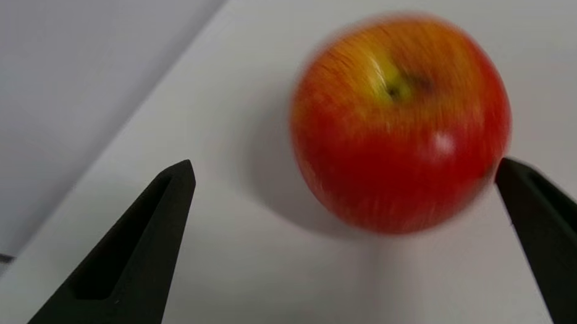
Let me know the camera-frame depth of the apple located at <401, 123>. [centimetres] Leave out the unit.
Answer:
13.3
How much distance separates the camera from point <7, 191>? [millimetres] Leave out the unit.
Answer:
253
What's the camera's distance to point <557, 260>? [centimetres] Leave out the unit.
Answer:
8.5
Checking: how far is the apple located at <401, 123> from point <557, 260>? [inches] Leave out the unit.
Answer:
2.5
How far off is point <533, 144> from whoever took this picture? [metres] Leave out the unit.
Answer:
0.190
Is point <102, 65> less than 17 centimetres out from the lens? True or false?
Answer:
false
